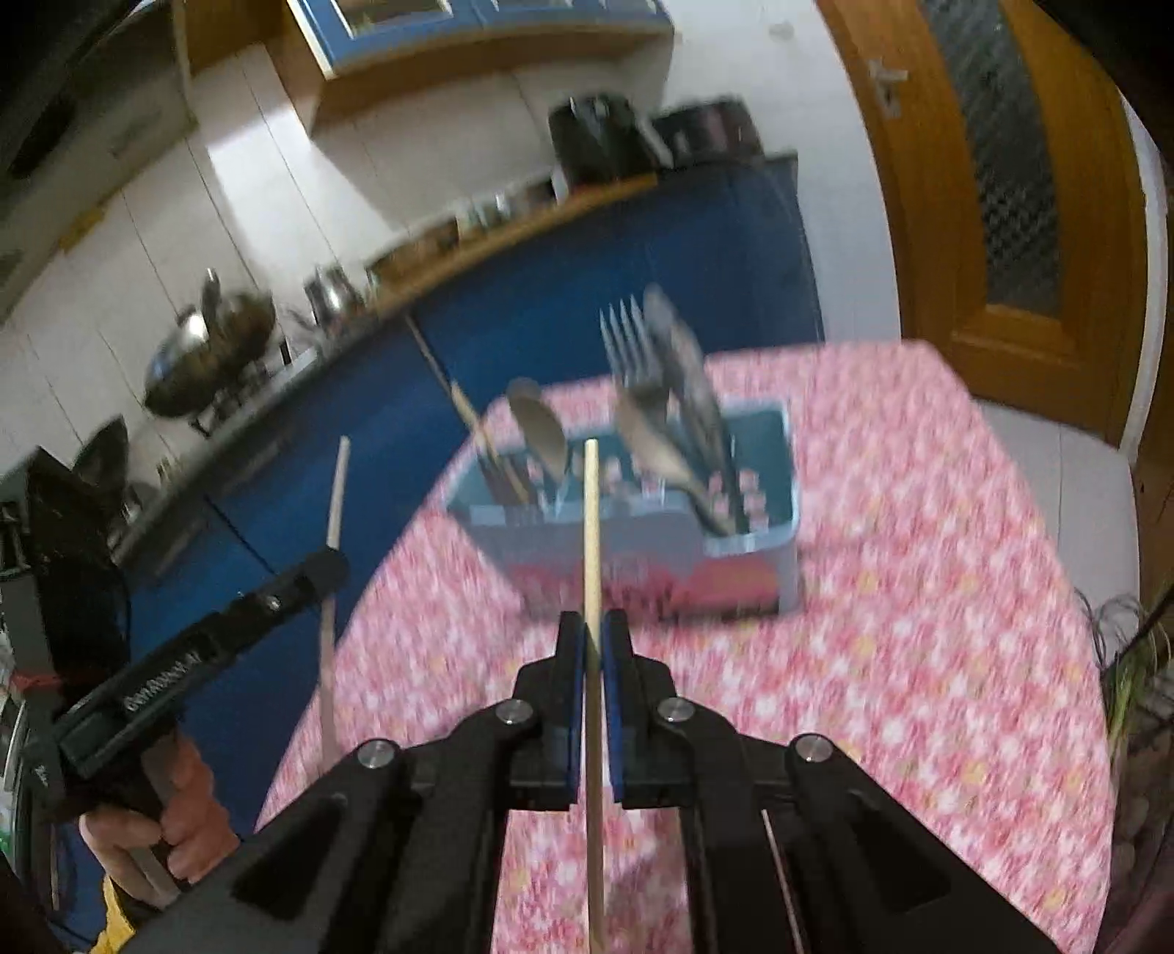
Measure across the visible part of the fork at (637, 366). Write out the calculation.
Physical size ~ 2.6 cm
Opposite edges: (613, 376), (659, 359)
Apparent size = sqrt((659 - 613)**2 + (376 - 359)**2) = 49 px
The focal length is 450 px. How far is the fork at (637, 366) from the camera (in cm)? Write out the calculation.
Depth = focal length * physical size / apparent size = 450 * 2.6 / 49 = 23.9 cm
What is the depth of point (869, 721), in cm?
17.1
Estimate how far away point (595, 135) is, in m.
0.799
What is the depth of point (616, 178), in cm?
87.4
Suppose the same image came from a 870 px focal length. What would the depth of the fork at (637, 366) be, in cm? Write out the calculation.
Depth = focal length * physical size / apparent size = 870 * 2.6 / 49 = 46.2 cm
